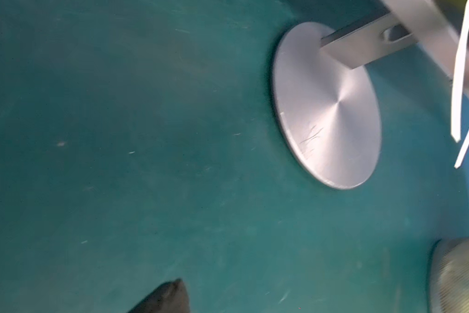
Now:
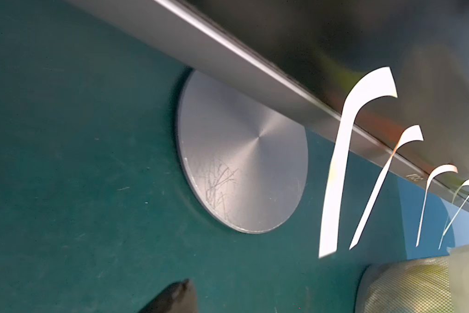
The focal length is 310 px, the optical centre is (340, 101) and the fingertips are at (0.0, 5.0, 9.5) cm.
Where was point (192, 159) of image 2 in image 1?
[287, 114]
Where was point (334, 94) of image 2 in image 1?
out of view
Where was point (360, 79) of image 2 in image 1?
out of view
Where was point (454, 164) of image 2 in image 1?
out of view
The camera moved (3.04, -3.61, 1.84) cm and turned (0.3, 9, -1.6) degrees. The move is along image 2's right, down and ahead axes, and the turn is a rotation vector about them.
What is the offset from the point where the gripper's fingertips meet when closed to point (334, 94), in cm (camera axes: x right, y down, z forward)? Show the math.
Match in image 1: out of view, so can't triangulate
Depth ~ 13.1 cm
Right of the camera = (x - centre x) * depth / focal length = (334 - 340) * 13.1 / 310 = -0.3 cm
Down from the camera = (y - centre y) * depth / focal length = (94 - 101) * 13.1 / 310 = -0.3 cm
From the fingertips = (right, down, depth) - fingertips = (-0.3, -0.3, 13.1) - (0.0, 5.0, 9.5) = (-0.3, -5.3, 3.6) cm
Would closing now pinch that exact spot? no
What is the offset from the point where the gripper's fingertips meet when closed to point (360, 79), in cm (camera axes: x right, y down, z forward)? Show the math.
Match in image 1: out of view, so can't triangulate
Depth ~ 12.4 cm
Right of the camera = (x - centre x) * depth / focal length = (360 - 340) * 12.4 / 310 = 0.8 cm
Down from the camera = (y - centre y) * depth / focal length = (79 - 101) * 12.4 / 310 = -0.9 cm
From the fingertips = (right, down, depth) - fingertips = (0.8, -0.9, 12.4) - (0.0, 5.0, 9.5) = (0.8, -5.9, 2.9) cm
Would closing now pinch that exact spot? no
